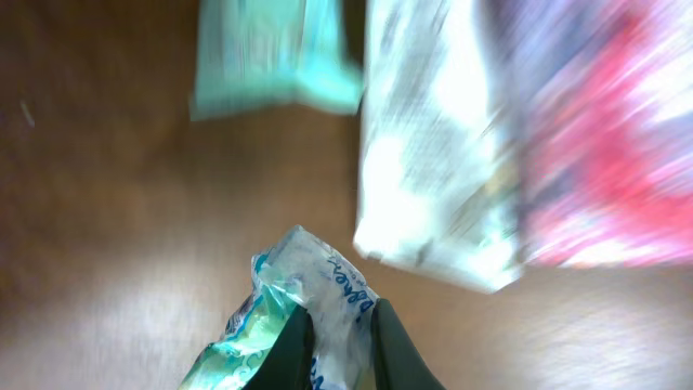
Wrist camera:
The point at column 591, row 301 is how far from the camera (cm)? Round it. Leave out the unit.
17

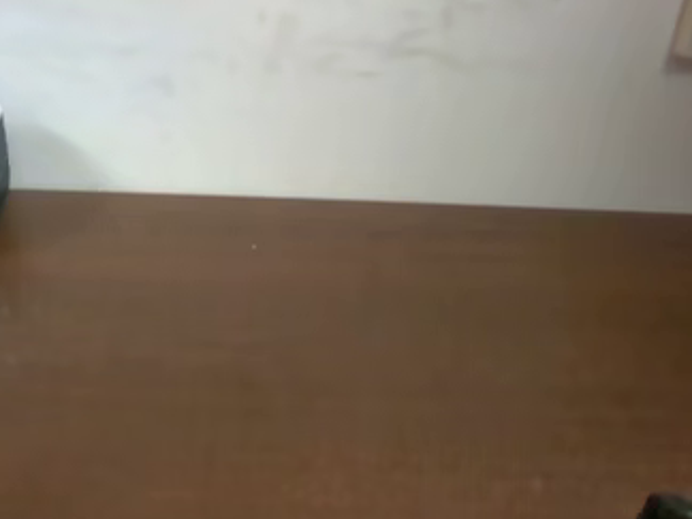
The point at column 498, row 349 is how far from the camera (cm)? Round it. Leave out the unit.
45

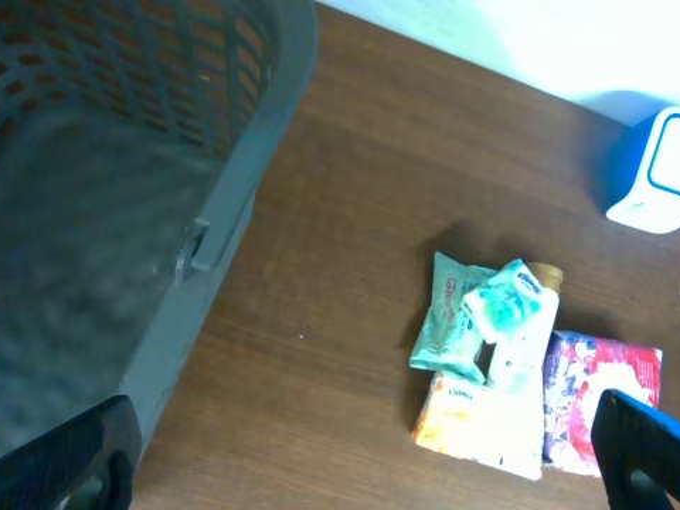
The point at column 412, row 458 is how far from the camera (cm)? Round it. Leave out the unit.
46

